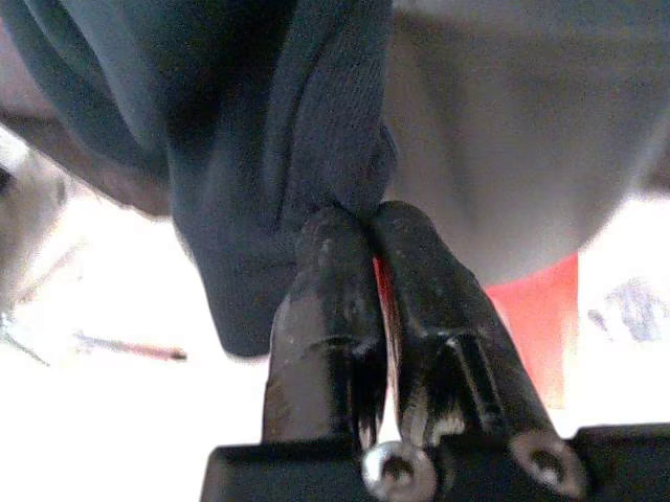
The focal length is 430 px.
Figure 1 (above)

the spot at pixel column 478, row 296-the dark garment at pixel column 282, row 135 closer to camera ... The spot at pixel column 478, row 296
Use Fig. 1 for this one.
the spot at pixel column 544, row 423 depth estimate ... 2.5 inches
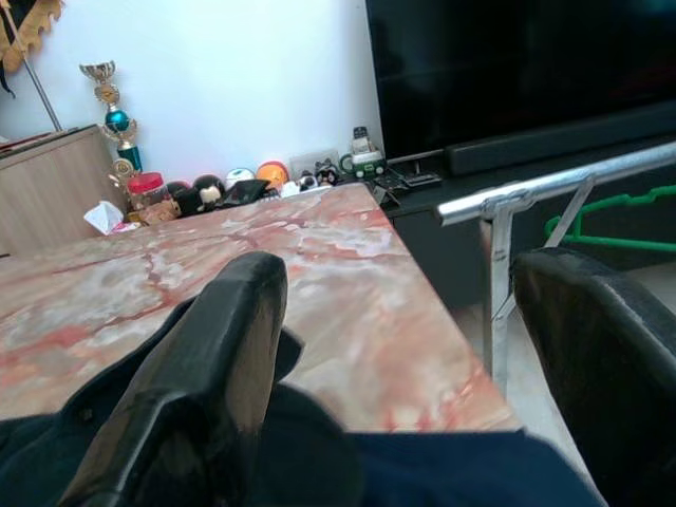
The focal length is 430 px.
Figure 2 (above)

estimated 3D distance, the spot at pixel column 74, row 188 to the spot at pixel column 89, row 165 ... 4.8 inches
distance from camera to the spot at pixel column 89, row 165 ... 45.6 inches
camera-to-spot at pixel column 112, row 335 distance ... 17.8 inches
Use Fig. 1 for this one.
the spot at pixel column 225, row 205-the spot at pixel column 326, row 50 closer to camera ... The spot at pixel column 326, row 50
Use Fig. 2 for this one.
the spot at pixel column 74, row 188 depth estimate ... 42.0 inches
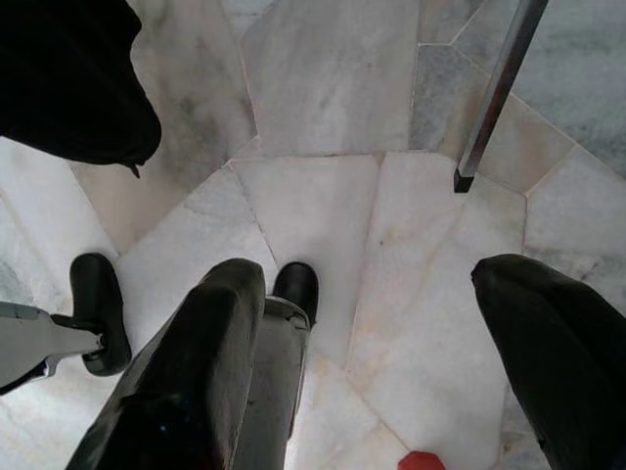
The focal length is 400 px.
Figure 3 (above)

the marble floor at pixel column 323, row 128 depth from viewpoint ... 24.7 inches
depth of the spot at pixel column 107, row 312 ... 23.7 inches
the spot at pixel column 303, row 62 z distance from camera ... 24.7 inches
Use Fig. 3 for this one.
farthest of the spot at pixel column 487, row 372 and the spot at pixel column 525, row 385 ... The spot at pixel column 487, row 372
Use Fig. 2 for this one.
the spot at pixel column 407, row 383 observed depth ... 12.4 inches
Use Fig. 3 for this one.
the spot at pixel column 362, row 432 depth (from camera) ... 24.6 inches
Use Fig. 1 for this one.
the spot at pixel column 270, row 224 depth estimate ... 4.1 inches
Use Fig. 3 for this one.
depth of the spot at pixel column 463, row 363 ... 24.4 inches
